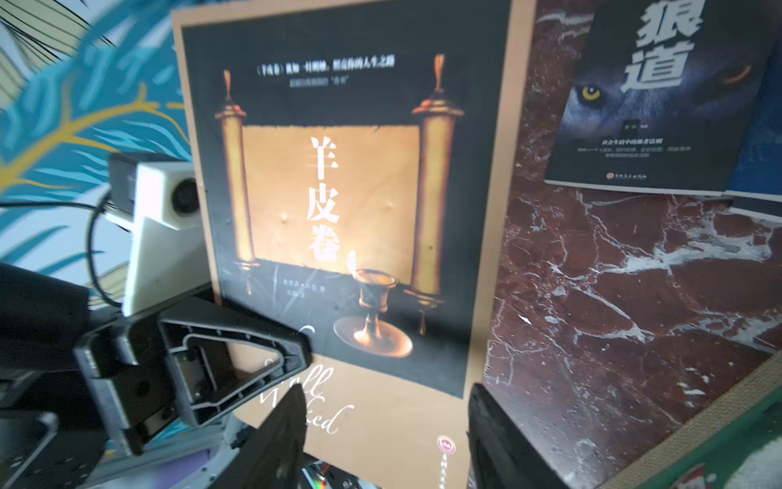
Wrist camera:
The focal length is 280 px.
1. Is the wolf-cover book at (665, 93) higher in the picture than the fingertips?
Yes
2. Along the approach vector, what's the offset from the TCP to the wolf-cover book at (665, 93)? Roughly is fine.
~10 in
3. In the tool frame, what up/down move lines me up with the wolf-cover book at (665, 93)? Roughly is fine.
3 in up
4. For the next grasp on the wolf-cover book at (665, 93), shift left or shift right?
Right
